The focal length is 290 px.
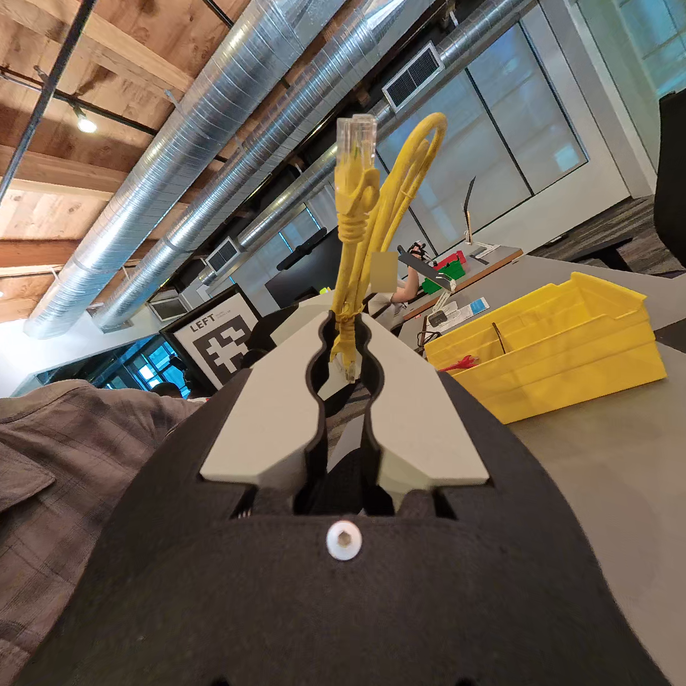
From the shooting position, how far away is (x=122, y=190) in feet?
9.190

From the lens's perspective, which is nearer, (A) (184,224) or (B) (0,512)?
(B) (0,512)

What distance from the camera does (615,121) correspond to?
3.534 meters

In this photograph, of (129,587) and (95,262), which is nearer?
(129,587)

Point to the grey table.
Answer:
(593,482)

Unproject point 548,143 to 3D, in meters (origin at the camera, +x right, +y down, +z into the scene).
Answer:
(2.888, -2.798, 4.042)

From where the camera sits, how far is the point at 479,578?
4.5cm

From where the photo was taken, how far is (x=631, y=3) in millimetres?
3418

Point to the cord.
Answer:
[356,237]

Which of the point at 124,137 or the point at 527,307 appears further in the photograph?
the point at 124,137

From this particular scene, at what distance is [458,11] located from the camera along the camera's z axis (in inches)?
139.30

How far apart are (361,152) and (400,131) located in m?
5.533

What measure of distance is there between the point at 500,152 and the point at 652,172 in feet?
5.907

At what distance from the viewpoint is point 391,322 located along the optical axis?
238.0 centimetres

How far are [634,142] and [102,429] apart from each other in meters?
5.581

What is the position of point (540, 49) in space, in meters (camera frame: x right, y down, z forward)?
(2.567, -3.821, 3.743)

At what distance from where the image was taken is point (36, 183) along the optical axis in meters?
2.369

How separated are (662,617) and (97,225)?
4.213 m

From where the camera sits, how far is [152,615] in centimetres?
4.1
